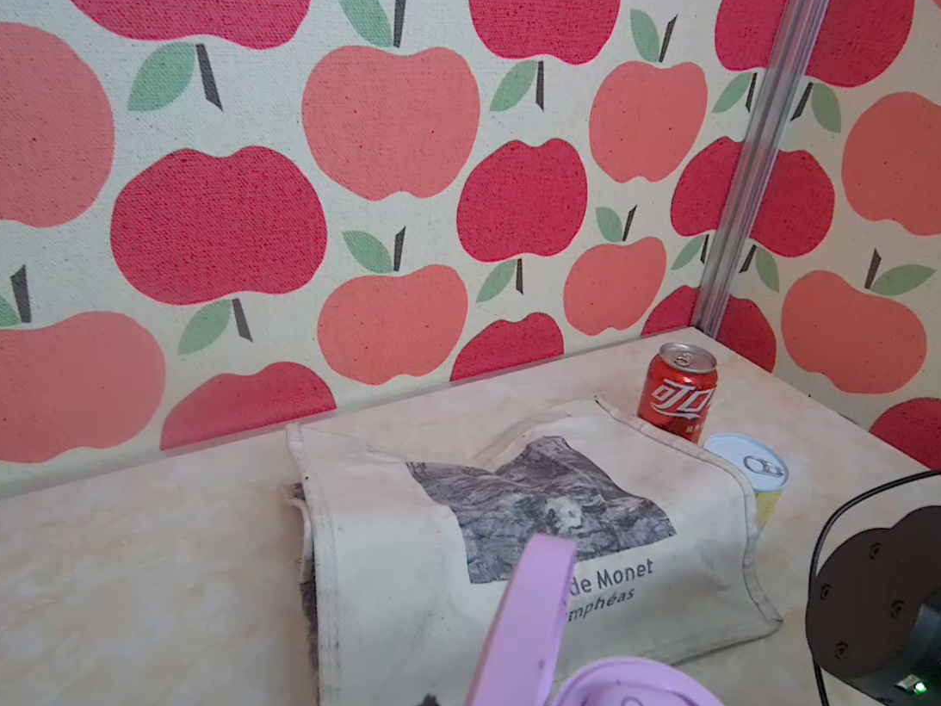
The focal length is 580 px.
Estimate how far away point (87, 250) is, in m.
0.488
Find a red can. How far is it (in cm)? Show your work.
Pixel: (679, 387)
Endpoints: (665, 430), (692, 345)
Apparent span = √((692 − 665)² + (430 − 345)²) = 89 px
True span ≈ 8.2 cm
Depth = focal length × true span / apparent span = 580 × 8.2 / 89 = 53.4 cm
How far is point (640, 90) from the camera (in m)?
0.702
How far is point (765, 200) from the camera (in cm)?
83.7
